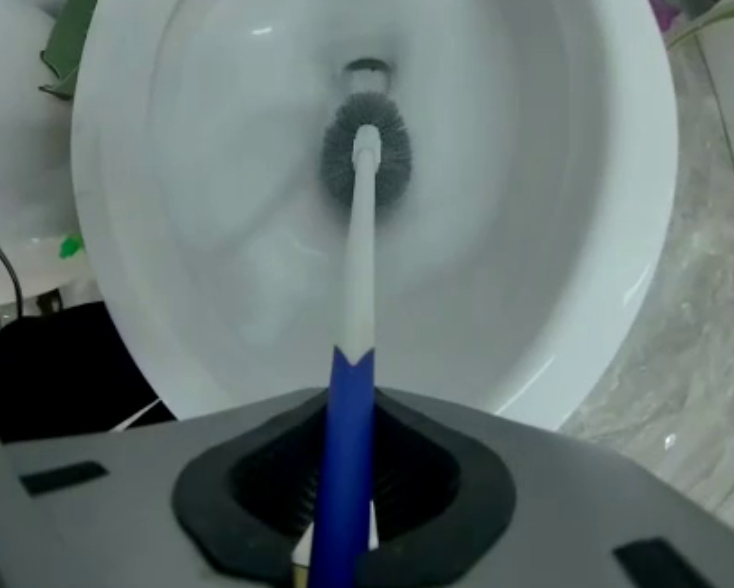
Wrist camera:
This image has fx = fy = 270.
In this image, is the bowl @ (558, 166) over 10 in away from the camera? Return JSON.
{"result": false}
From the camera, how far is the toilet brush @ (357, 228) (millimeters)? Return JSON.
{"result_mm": 134}
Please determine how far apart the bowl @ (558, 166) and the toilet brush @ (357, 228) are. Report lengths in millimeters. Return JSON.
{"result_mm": 107}
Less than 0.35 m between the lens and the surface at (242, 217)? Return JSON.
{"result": true}
